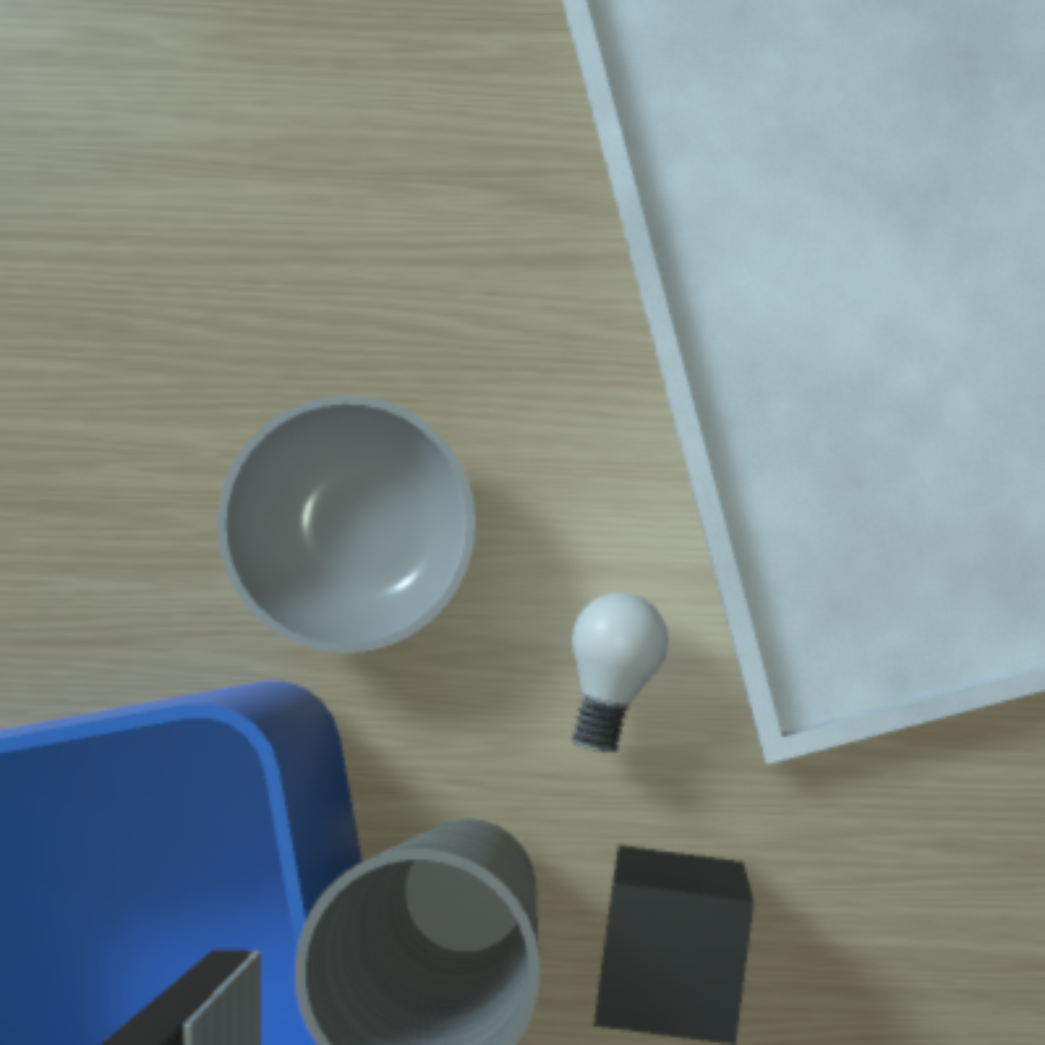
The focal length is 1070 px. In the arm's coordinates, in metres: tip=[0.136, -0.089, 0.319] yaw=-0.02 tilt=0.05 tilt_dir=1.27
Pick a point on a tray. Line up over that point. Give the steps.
Tray: at (944, 301)
Where the gripper would land: (665, 711)
Gap right in the picture ≈ 0.099 m
Gap up in the picture ≈ 0.146 m
Picture right, in the arm's axes = (cos(yaw), sin(yaw)) = (cos(-0.02), sin(-0.02)) = (1.000, -0.020)
Picture up, in the arm's axes = (-sin(yaw), cos(yaw)) = (0.020, 1.000)
Move = gap right × picture right + gap up × picture up = 0.099 × (1.000, -0.020) + 0.146 × (0.020, 1.000) = (0.102, 0.144) m
Target = tip + move = (0.136, -0.089) + (0.102, 0.144) = (0.238, 0.055) m
Distance to move = √(0.102² + 0.144²) = 0.176 m
Lined up before the move (within 0.02 m)? 0.176 ≥ 0.02, so no
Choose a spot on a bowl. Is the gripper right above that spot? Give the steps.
Bowl: at (346, 523)
Where the gripper would land: (665, 711)
Gap right in the picture ≈ -0.112 m
Gap up in the picture ≈ 0.066 m
Picture right, in the arm's axes = (cos(yaw), sin(yaw)) = (cos(-0.02), sin(-0.02)) = (1.000, -0.020)
Picture up, in the arm's axes = (-sin(yaw), cos(yaw)) = (0.020, 1.000)
Move = gap right × picture right + gap up × picture up = -0.112 × (1.000, -0.020) + 0.066 × (0.020, 1.000) = (-0.111, 0.068) m
Target = tip + move = (0.136, -0.089) + (-0.111, 0.068) = (0.025, -0.021) m
Distance to move = √((-0.111)² + 0.068²) = 0.130 m
Lined up (within 0.02 m)? 0.130 ≥ 0.02, so no
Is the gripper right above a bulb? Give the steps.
Bulb: at (615, 664)
Where the gripper would land: (665, 711)
Gap right in the picture ≈ -0.016 m
Gap up in the picture ≈ 0.020 m
Picture right, in the arm's axes = (cos(yaw), sin(yaw)) = (cos(-0.02), sin(-0.02)) = (1.000, -0.020)
Picture up, in the arm's axes = (-sin(yaw), cos(yaw)) = (0.020, 1.000)
Move = gap right × picture right + gap up × picture up = -0.016 × (1.000, -0.020) + 0.020 × (0.020, 1.000) = (-0.016, 0.020) m
Target = tip + move = (0.136, -0.089) + (-0.016, 0.020) = (0.120, -0.069) m
Distance to move = √((-0.016)² + 0.020²) = 0.026 m
Lined up (within 0.02 m)? 0.026 ≥ 0.02, so no
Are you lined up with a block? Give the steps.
Block: at (675, 947)
Where the gripper would land: (665, 711)
Gap right in the picture ≈ 0.003 m
Gap up in the picture ≈ -0.067 m
Picture right, in the arm's axes = (cos(yaw), sin(yaw)) = (cos(-0.02), sin(-0.02)) = (1.000, -0.020)
Picture up, in the arm's axes = (-sin(yaw), cos(yaw)) = (0.020, 1.000)
Move = gap right × picture right + gap up × picture up = 0.003 × (1.000, -0.020) + (-0.067) × (0.020, 1.000) = (0.002, -0.067) m
Target = tip + move = (0.136, -0.089) + (0.002, -0.067) = (0.138, -0.156) m
Distance to move = √(0.002² + (-0.067)²) = 0.067 m
Lined up (within 0.02 m)? 0.067 ≥ 0.02, so no
